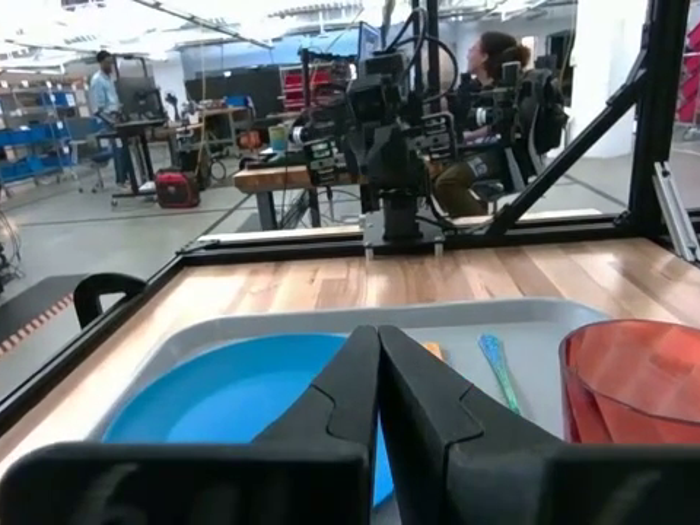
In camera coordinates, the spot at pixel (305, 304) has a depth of 60.8 centimetres.
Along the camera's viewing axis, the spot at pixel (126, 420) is 37.2 centimetres out.
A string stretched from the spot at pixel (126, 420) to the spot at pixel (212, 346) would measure 15.1 centimetres.
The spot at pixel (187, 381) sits 43.3 centimetres from the camera.
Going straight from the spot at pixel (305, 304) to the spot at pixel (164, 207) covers 495.9 centimetres.
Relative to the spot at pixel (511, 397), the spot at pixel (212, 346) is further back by 12.6 centimetres.
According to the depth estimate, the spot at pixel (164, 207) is 510.8 centimetres from the camera.
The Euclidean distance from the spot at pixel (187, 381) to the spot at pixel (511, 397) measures 28.7 centimetres.
